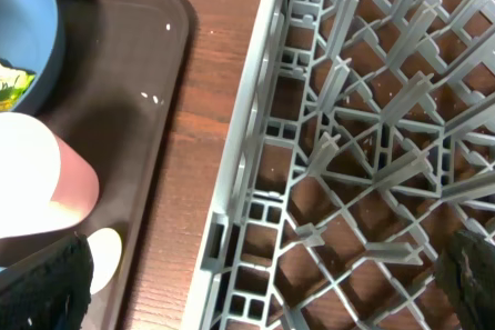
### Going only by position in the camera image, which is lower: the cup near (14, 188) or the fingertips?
the fingertips

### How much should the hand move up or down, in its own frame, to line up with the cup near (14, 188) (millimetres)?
down: 45 mm

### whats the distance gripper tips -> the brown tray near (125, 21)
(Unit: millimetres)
around 313 mm

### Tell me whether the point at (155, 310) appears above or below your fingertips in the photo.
below

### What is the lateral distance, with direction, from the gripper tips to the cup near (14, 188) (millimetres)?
left: 144 mm

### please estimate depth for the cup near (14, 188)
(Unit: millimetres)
around 208 mm

